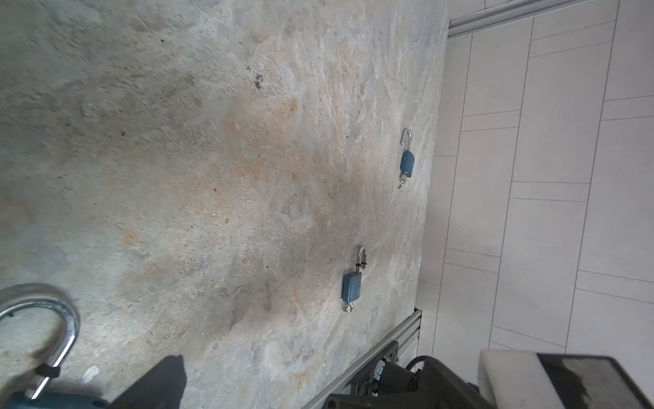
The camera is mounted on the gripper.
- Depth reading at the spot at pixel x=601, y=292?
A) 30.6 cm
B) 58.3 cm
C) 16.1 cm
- B) 58.3 cm
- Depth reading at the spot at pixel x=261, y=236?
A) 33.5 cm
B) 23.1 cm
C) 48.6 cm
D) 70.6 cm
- B) 23.1 cm
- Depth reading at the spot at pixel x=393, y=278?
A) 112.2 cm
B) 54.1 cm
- B) 54.1 cm
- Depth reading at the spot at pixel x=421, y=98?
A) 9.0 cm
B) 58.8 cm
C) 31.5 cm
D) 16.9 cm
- B) 58.8 cm
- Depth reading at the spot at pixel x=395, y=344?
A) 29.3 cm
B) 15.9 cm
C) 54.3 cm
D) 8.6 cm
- C) 54.3 cm
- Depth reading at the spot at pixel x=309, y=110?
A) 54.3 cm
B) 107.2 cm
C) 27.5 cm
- C) 27.5 cm
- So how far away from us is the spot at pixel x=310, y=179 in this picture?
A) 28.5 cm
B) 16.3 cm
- A) 28.5 cm
